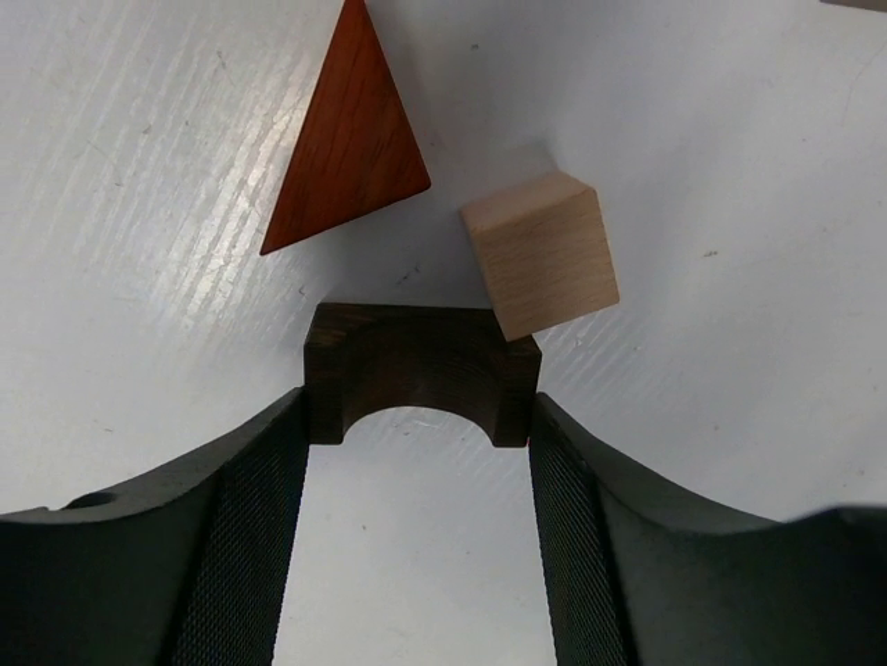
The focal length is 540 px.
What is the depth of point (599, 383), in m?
0.18
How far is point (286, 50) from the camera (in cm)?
13.0
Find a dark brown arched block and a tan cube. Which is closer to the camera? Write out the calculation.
Dark brown arched block: pixel (374, 357), depth: about 14.5 cm
Tan cube: pixel (537, 232), depth: about 12.4 cm
Compare the depths: 12.4 < 14.5
Closer to the camera: tan cube
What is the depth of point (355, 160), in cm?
11.5
